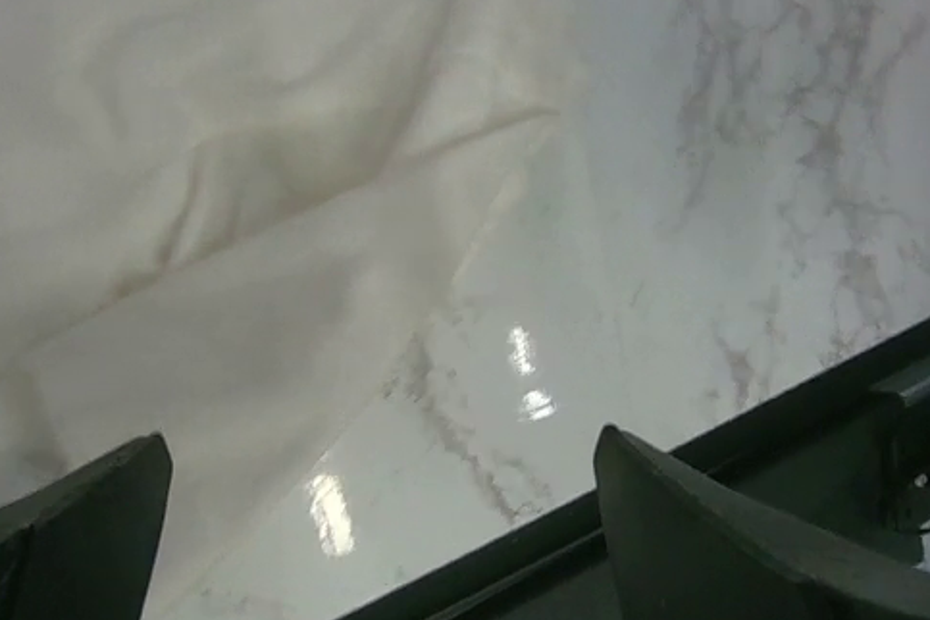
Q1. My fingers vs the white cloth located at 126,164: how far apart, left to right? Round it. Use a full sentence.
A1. Compared with the fingertips, the white cloth located at 126,164 sits off to the side by 8 centimetres to the left.

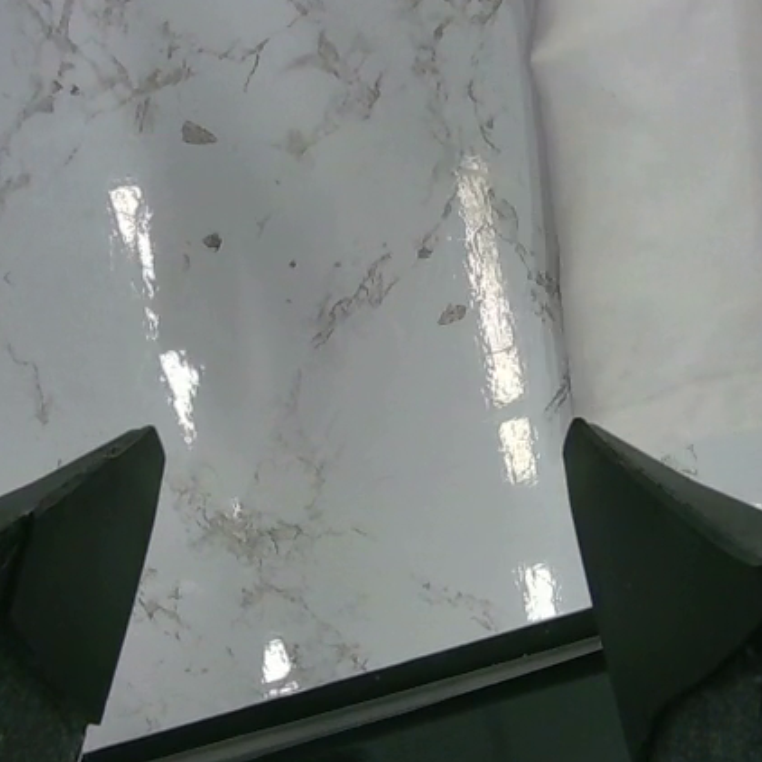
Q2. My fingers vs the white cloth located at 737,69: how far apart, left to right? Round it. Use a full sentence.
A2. Compared with the fingertips, the white cloth located at 737,69 sits off to the side by 13 centimetres to the right.

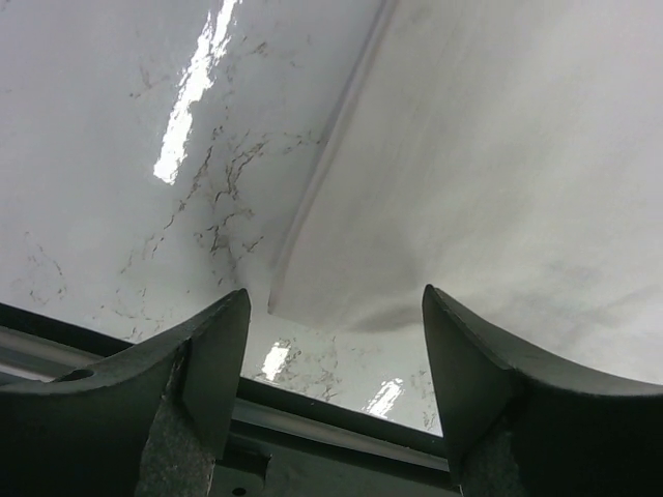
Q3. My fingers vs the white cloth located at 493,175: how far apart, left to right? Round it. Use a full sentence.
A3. Compared with the fingertips, the white cloth located at 493,175 sits off to the side by 6 centimetres to the right.

